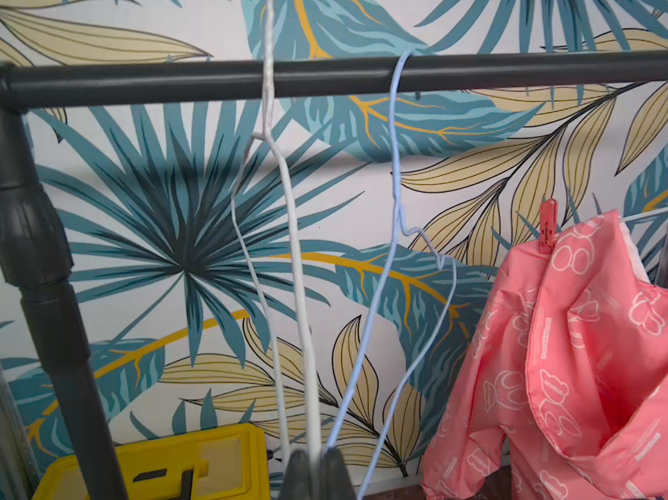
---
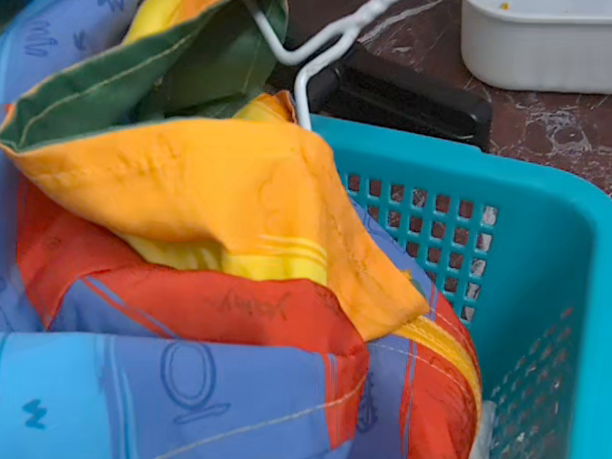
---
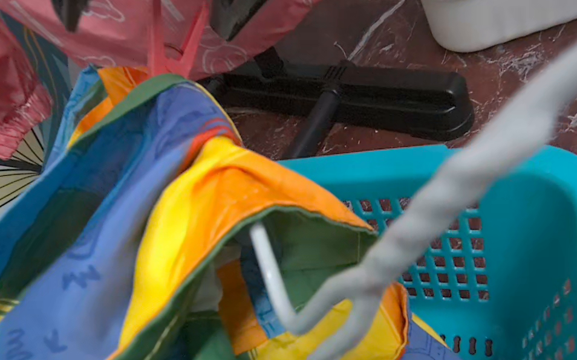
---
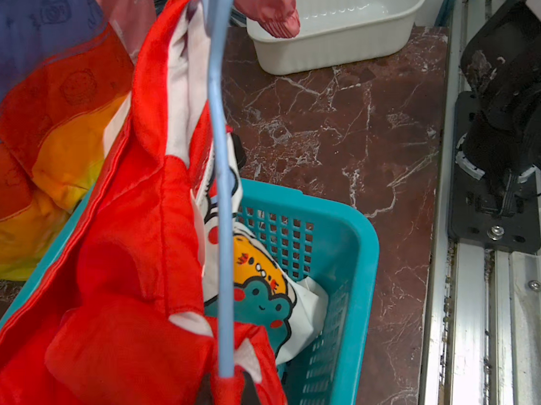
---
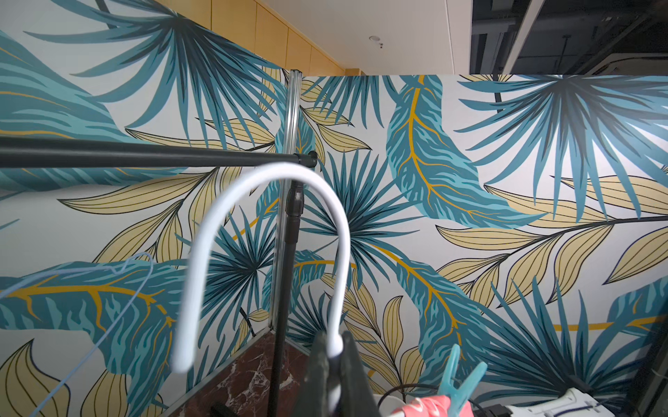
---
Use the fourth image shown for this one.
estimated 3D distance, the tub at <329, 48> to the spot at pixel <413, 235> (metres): 0.28
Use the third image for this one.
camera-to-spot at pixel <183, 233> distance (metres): 0.10
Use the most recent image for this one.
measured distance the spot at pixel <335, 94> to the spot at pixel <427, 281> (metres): 0.62
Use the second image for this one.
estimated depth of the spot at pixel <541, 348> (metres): 0.26
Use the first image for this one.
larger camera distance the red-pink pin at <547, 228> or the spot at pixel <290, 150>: spot at pixel <290, 150>
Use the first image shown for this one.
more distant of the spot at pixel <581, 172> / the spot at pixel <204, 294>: spot at pixel <581, 172>
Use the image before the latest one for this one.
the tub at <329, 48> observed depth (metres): 0.49
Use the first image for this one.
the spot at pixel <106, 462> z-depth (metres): 0.26
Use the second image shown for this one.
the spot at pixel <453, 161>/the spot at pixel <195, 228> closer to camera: spot at pixel <195, 228>
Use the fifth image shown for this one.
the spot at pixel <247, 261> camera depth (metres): 0.84
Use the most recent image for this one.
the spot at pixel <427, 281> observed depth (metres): 0.70
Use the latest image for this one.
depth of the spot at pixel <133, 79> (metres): 0.46
